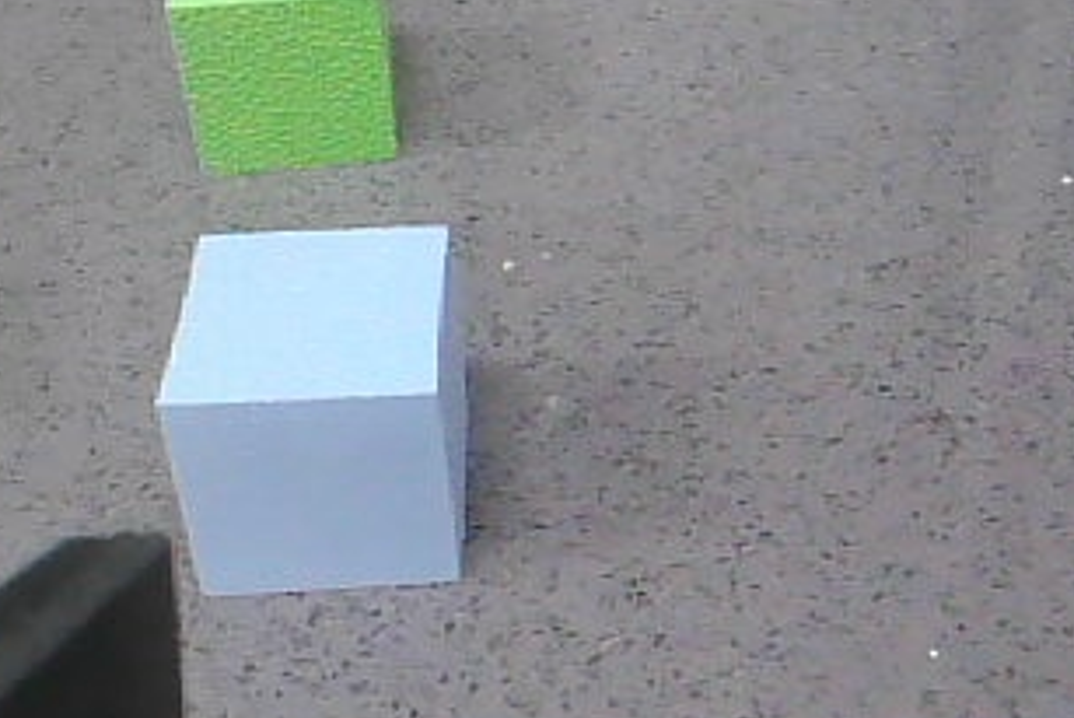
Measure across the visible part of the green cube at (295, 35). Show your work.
Actual size ~ 6.0 cm
Opposite edges: (176, 47), (381, 27)
Size in the image = sqrt((381 - 176)**2 + (47 - 27)**2) = 206 px
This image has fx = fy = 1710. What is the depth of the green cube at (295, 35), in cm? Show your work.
Distance from the camera = focal length * actual size / size in the image = 1710 * 6.0 / 206 = 49.8 cm
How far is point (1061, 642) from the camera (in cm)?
38.7
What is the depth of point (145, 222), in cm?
51.9
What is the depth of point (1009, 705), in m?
0.37
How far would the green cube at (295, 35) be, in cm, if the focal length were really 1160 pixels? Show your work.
Distance from the camera = focal length * actual size / size in the image = 1160 * 6.0 / 206 = 33.8 cm
